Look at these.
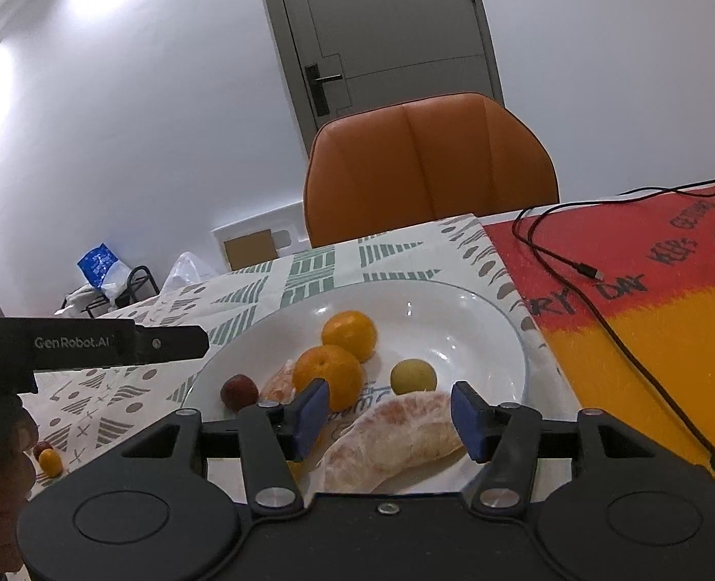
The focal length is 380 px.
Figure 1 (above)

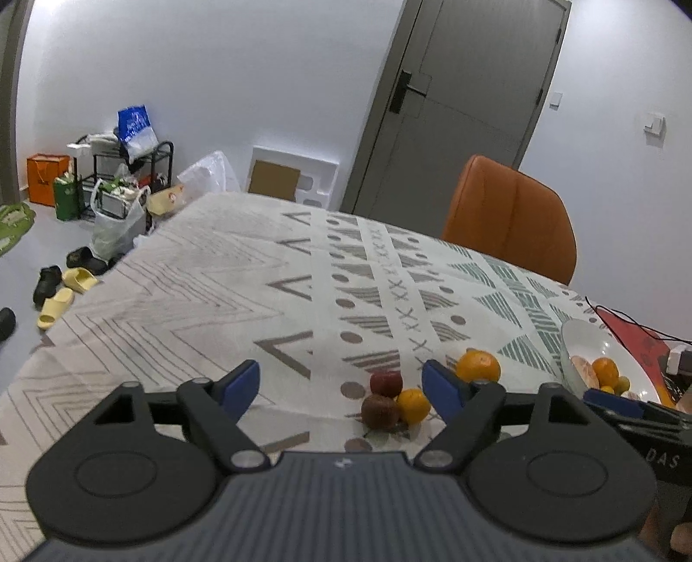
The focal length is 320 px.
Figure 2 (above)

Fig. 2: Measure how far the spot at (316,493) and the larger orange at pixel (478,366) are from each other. About 21.6 centimeters.
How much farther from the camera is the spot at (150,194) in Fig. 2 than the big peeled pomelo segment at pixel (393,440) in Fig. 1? 119.3 centimeters.
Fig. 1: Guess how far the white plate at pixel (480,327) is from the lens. About 21.3 centimeters.
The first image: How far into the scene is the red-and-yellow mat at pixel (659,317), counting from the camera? About 21.4 centimeters.
